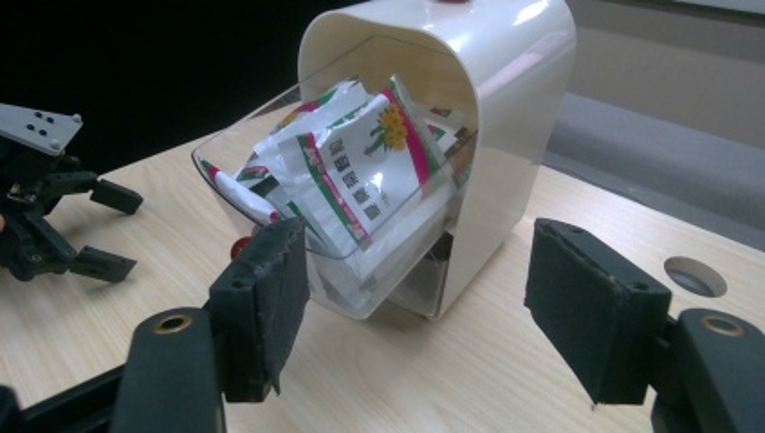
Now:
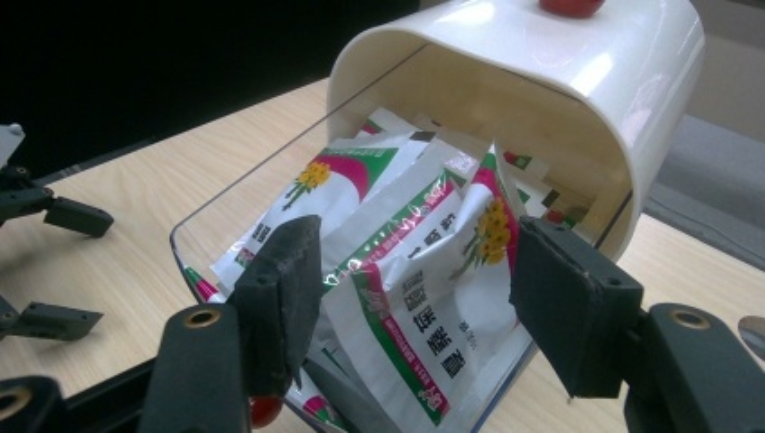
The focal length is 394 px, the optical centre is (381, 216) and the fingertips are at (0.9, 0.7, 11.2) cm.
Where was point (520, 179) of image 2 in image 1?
[440, 122]
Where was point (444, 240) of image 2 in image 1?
[353, 120]
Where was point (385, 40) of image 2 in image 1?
[333, 26]
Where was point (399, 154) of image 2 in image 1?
[338, 90]
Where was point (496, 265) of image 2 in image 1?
[400, 152]
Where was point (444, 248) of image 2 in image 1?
[355, 125]
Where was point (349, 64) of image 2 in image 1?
[311, 46]
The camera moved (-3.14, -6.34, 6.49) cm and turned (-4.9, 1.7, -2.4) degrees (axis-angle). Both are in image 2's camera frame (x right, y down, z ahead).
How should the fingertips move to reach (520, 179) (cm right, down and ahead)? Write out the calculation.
In image 1: (440, 122)
Lens distortion: small
With the camera's turn undone = (440, 122) rotated by (4.9, -1.7, 2.4) degrees = (434, 88)
Shift in y = 88 − 179 = -91 px
Pixels from centre = 88 − 216 = -128 px
Depth = (focal length × move down − pixels from centre × move ahead) / shift = (394 × (-6.34) − (-128) × 6.49) / (-91) = (-2497.96 − (-830.72)) / (-91) = -1667.24 / (-91) = 18.3 cm
Right of the camera = (x − centre x) × depth / focal length = (520 − 381) × 18.3 / 394 = 6.5 cm
Down from the camera = (y − centre y) × depth / focal length = (179 − 216) × 18.3 / 394 = -1.7 cm
From the fingertips = (right, down, depth) − fingertips = (6.5, -1.7, 18.3) − (0.9, 0.7, 11.2) = (5.6, -2.4, 7.1) cm
Between the fingers? no
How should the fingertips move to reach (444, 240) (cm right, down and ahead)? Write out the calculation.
In image 1: (353, 120)
Lens distortion: small
With the camera's turn undone = (353, 120) rotated by (4.9, -1.7, 2.4) degrees = (345, 82)
Shift in y = 82 − 240 = -158 px
Pixels from centre = 82 − 216 = -134 px
Depth = (focal length × move down − pixels from centre × move ahead) / shift = (394 × (-6.34) − (-134) × 6.49) / (-158) = (-2497.96 − (-869.66)) / (-158) = -1628.3 / (-158) = 10.3 cm
Right of the camera = (x − centre x) × depth / focal length = (444 − 381) × 10.3 / 394 = 1.6 cm
Down from the camera = (y − centre y) × depth / focal length = (240 − 216) × 10.3 / 394 = 0.6 cm
From the fingertips = (right, down, depth) − fingertips = (1.6, 0.6, 10.3) − (0.9, 0.7, 11.2) = (0.7, -0.1, -0.9) cm
Between the fingers? yes
